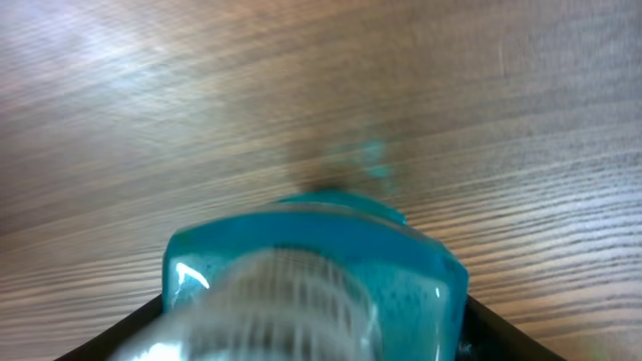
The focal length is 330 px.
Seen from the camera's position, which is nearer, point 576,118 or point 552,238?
point 576,118

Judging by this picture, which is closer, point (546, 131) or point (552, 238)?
point (546, 131)

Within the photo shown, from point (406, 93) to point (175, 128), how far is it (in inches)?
5.82

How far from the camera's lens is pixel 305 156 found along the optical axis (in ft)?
0.695

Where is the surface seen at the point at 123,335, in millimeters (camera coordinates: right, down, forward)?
(-39, 31, 64)

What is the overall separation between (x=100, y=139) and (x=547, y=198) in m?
0.299

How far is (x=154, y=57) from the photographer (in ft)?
0.639

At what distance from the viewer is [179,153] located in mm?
217

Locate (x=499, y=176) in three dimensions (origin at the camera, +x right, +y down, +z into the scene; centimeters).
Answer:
(11.7, -0.2, 20.9)

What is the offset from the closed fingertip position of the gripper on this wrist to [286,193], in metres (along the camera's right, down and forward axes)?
(-0.021, -0.026, 0.127)

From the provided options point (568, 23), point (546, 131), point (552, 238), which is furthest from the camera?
point (552, 238)

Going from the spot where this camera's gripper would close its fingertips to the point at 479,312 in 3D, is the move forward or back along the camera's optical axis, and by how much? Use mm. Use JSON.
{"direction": "back", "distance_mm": 22}

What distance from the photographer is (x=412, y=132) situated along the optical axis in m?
0.202

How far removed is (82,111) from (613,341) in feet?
1.389

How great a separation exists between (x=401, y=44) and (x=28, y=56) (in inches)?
8.93

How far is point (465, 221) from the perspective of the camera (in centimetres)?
22.2

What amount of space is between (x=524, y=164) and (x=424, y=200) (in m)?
0.065

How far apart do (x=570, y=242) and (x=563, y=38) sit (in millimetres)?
136

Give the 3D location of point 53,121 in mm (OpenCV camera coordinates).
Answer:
(-175, -38, 214)

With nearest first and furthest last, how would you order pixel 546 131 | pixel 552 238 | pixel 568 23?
pixel 568 23, pixel 546 131, pixel 552 238

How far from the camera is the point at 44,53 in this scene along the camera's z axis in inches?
7.79

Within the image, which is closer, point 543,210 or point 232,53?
point 232,53

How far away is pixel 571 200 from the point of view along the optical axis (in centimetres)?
21.2

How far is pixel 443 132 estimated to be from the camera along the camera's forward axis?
0.658 feet

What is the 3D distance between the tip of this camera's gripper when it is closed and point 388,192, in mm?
134

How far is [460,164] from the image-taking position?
8.17 inches

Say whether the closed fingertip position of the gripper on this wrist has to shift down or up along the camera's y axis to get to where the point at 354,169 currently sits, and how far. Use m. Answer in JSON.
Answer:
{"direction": "up", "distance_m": 0.041}
